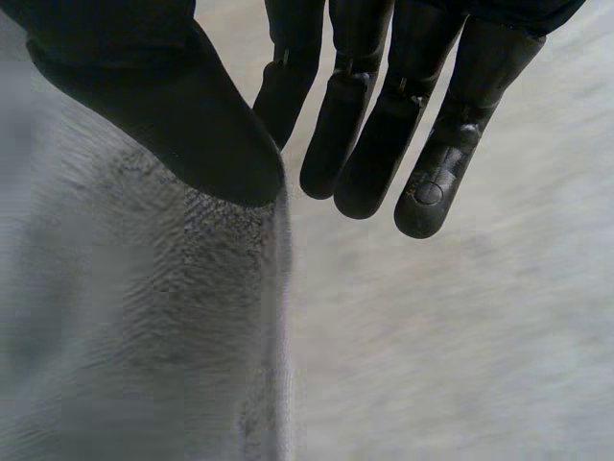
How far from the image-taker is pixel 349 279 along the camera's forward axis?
0.59m

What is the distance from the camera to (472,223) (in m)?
0.59

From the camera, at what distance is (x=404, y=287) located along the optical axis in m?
0.58

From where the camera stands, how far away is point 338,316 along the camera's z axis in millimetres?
579

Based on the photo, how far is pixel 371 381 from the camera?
0.56 metres

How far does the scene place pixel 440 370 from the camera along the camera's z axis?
0.55m
